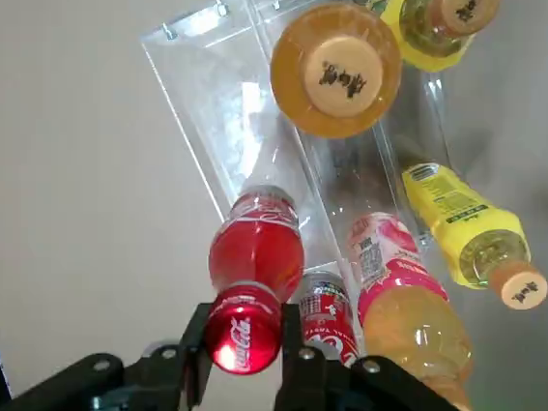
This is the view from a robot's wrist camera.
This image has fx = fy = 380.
The camera depth at pixel <516, 67> is three hundred ninety-five millimetres.
The distance from the cola bottle at pixel <245, 306> to pixel <516, 67> is four hundred eighteen millimetres.
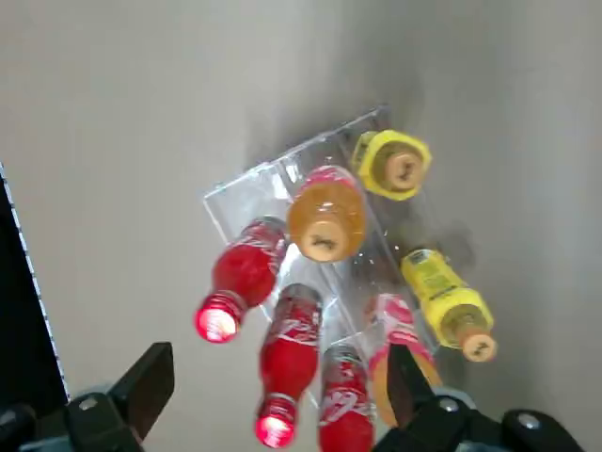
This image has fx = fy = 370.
The camera depth at the standing red colas at pixel <290, 349> is two hundred ninety-three millimetres.
The distance from the standing red colas at pixel <290, 349> to pixel <138, 387> is one hundred ninety-two millimetres.
